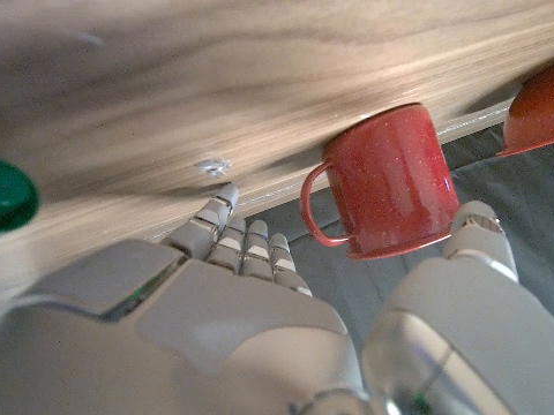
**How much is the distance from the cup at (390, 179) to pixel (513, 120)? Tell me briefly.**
Just about 176 mm.

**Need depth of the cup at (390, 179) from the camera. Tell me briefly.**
Around 151 mm.

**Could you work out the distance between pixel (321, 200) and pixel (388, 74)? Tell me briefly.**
Straight line: 534 mm.

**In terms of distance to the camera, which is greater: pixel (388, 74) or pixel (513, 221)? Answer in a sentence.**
Pixel (513, 221) is the more distant one.

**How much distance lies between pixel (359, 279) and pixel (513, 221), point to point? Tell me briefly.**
Looks like 465 mm.

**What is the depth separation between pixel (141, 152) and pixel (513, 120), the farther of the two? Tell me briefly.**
Just about 127 mm.

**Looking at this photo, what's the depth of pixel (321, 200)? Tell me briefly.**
Approximately 633 mm.

